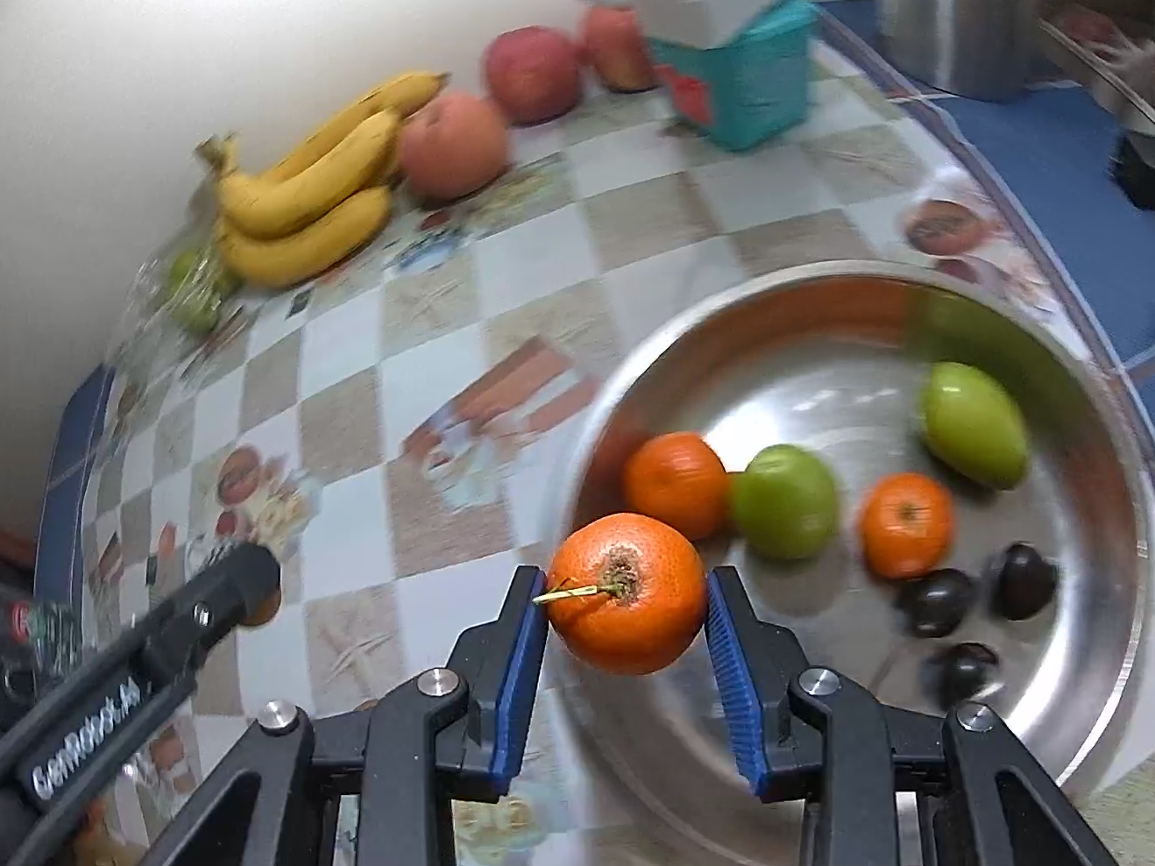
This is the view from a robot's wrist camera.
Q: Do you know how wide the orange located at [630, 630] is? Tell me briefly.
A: Around 34 mm, I'd say.
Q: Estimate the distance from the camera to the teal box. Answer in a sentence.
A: I'd say 230 mm.
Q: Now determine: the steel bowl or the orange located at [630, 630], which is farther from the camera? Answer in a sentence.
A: The steel bowl is deeper.
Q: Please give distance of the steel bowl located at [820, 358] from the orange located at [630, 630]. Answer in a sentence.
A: The distance is about 152 mm.
